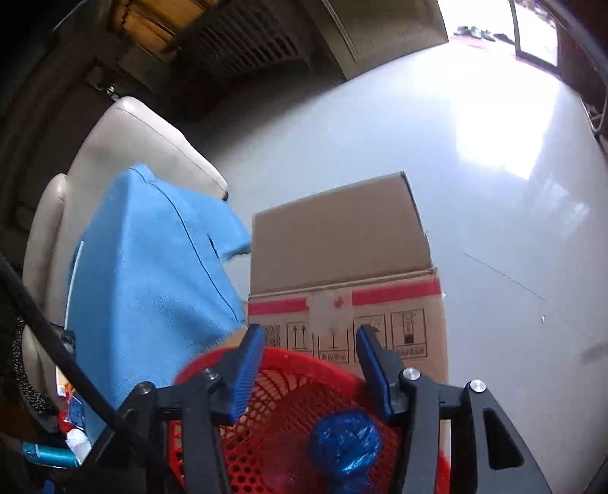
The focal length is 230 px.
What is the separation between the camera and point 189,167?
735mm

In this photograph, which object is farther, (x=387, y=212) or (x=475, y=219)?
(x=475, y=219)

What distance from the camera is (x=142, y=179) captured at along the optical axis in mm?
264

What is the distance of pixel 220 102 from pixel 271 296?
95.84 inches

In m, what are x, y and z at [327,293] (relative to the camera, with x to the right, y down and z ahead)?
(0.023, 0.030, 0.270)

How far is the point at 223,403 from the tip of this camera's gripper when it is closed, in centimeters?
7.3

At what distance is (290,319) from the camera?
0.282 m

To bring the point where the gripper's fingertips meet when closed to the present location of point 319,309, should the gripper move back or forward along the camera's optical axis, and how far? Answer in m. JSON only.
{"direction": "forward", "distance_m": 0.141}

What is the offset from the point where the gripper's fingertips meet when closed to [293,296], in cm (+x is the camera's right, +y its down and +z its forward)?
(-1.9, -0.1, 15.9)

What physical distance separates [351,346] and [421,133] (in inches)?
35.11

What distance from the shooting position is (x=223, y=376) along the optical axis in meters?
0.074

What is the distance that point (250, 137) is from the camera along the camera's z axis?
4.122ft

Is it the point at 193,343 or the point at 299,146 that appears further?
the point at 299,146

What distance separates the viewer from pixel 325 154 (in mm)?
927

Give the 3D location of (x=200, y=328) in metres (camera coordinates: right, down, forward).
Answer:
(-0.106, 0.060, 0.207)

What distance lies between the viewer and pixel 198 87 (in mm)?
1782

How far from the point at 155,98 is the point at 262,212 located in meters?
3.823

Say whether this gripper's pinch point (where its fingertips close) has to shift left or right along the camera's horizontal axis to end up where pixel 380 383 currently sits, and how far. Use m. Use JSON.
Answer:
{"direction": "right", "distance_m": 0.024}

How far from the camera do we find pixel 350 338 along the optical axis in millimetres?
244

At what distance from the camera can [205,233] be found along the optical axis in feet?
0.918

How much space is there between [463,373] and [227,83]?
2762 mm

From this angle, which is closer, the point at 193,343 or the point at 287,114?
the point at 193,343

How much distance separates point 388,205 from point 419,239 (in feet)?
0.188

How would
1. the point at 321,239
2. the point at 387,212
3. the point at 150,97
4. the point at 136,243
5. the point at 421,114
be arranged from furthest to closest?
the point at 150,97 → the point at 421,114 → the point at 321,239 → the point at 387,212 → the point at 136,243

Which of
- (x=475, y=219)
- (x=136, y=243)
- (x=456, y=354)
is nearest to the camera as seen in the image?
(x=136, y=243)

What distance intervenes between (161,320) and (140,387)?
0.139 m

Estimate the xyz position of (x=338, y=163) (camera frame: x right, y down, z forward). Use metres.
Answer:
(0.123, -0.423, 0.875)
